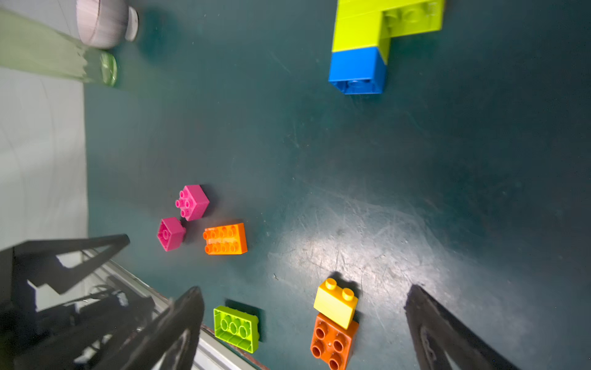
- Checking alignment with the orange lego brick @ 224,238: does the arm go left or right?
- left
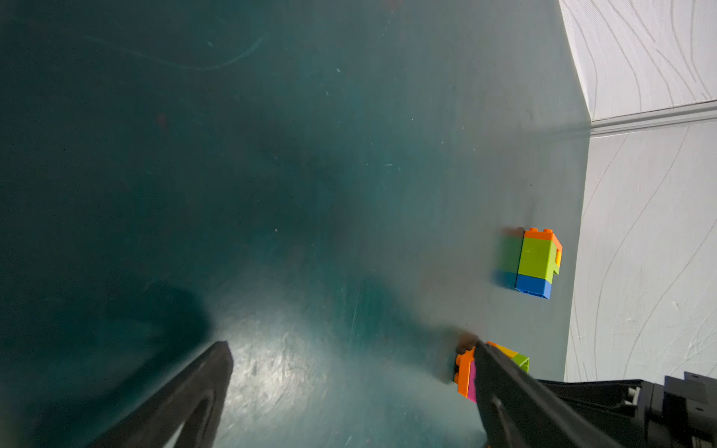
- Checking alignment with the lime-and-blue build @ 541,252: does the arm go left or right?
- right
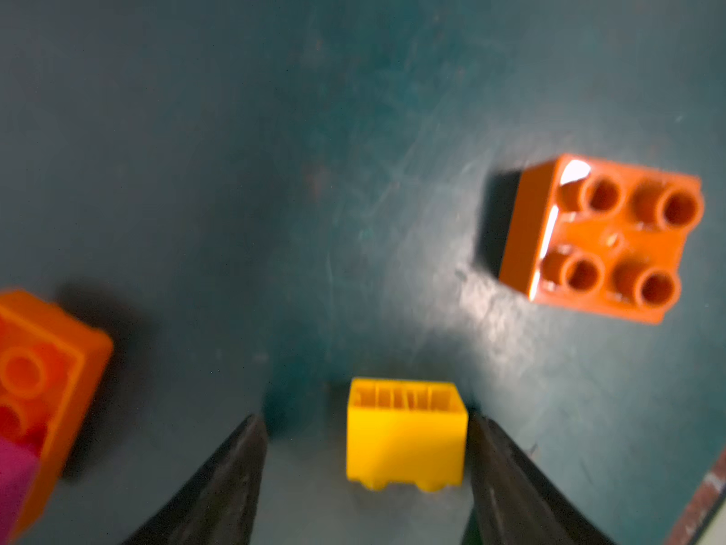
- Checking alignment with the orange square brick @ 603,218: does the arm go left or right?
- right
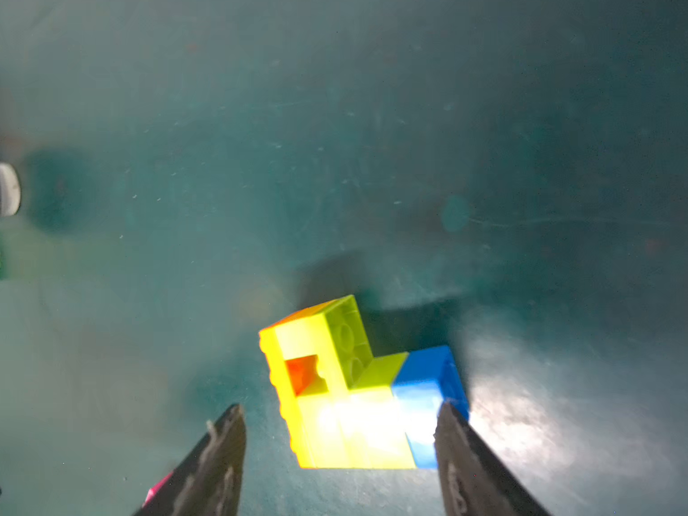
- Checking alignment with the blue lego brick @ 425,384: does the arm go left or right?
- right
